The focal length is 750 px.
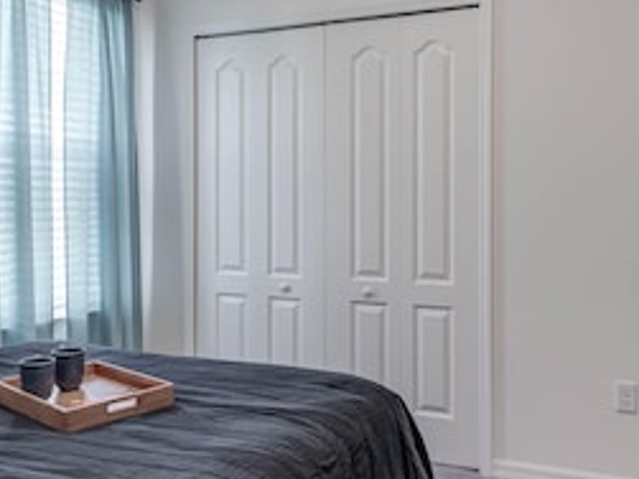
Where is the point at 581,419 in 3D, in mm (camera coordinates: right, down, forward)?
(1081, 730, 3175)

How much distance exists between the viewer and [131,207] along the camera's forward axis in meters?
3.75

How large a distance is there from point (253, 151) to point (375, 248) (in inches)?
31.3

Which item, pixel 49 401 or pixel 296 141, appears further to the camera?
pixel 296 141

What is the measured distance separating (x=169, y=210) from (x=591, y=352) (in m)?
2.18

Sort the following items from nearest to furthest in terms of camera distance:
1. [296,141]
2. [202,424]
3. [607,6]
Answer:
[202,424] < [607,6] < [296,141]

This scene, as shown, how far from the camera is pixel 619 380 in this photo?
10.2ft

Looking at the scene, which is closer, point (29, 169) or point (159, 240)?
point (29, 169)

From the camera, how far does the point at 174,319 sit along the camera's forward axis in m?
4.02

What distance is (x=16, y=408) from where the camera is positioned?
192 cm

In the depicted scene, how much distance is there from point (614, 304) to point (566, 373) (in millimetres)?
352

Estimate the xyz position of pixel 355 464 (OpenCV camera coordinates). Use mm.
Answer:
(85, 530, 1836)

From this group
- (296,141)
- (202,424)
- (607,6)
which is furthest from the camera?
(296,141)

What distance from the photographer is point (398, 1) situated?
334cm

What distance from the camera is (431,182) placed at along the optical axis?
3.38 m

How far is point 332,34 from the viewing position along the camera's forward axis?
3529 millimetres

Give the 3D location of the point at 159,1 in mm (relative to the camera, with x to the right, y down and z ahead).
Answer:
(-848, -1266, 3903)

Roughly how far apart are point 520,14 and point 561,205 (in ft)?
2.72

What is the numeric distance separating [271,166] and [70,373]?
6.26 feet

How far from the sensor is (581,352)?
3.15 meters

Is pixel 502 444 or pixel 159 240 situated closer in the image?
pixel 502 444

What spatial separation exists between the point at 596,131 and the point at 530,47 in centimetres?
45

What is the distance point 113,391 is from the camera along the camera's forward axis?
2026 millimetres
